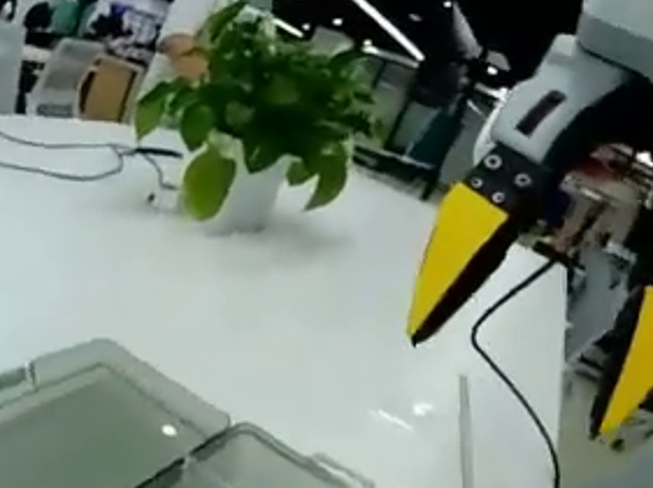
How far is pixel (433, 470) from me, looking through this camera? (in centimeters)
Roughly 31.8 cm from the viewpoint.
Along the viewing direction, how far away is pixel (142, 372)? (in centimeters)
Approximately 27.9 cm.
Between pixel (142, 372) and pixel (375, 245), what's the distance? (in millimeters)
673 mm or so.
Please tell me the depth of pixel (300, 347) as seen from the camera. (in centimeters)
The depth is 44.2 cm.
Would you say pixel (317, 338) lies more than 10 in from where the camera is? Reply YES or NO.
YES.
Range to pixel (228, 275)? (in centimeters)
54.8 cm, roughly.
